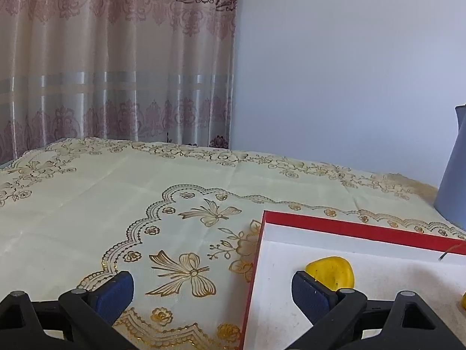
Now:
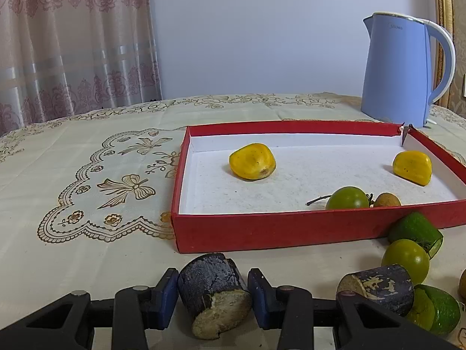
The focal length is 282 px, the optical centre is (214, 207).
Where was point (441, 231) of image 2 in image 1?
out of view
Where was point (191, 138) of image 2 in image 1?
[266, 225]
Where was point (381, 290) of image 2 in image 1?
out of view
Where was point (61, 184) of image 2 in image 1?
[109, 239]
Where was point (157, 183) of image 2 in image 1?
[219, 276]
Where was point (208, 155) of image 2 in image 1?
[280, 249]
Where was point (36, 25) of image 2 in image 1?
[115, 33]
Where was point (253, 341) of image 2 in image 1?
out of view
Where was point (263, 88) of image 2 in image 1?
[333, 150]
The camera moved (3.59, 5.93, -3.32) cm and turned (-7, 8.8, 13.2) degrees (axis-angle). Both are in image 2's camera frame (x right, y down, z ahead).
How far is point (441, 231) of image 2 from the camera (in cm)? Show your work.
Match in image 1: out of view, so can't triangulate
Depth by eye ≈ 19.3 cm
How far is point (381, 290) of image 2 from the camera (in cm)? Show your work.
Match in image 1: out of view, so can't triangulate
Depth by eye ≈ 12.0 cm
